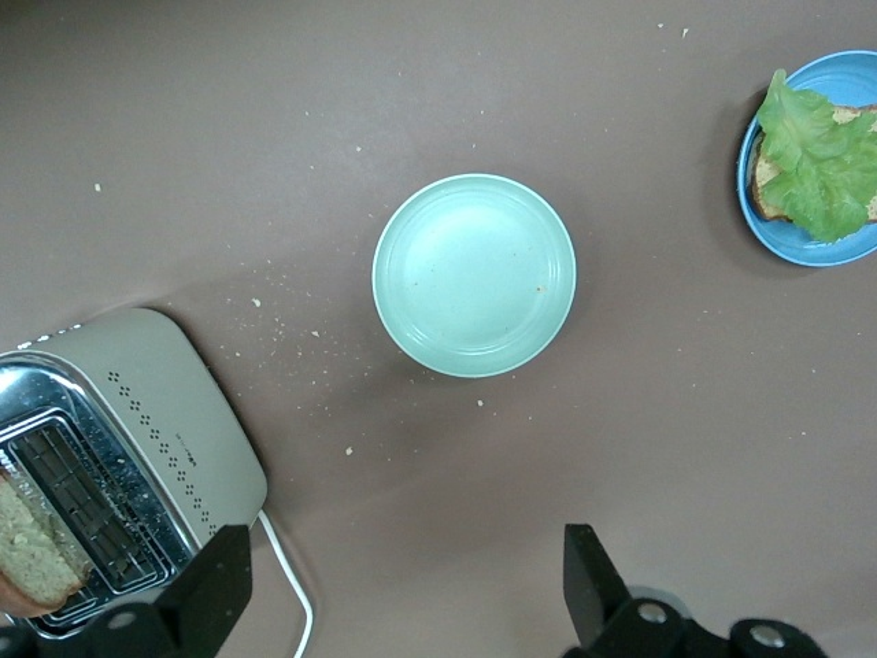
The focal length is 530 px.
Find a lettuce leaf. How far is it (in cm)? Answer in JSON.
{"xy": [824, 188], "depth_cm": 47.8}
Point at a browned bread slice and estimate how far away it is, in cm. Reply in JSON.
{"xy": [765, 170], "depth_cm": 49.5}
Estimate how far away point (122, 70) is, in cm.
47.3
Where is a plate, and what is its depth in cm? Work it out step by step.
Pixel: (473, 273)
Edges: (474, 174), (474, 376)
Span in the image = 376 - 174 = 202 px
True span ≈ 19.8 cm
Distance = focal length × true span / span in the image = 530 × 19.8 / 202 = 52.0 cm
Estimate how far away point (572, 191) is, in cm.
52.1
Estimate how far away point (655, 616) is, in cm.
10.1
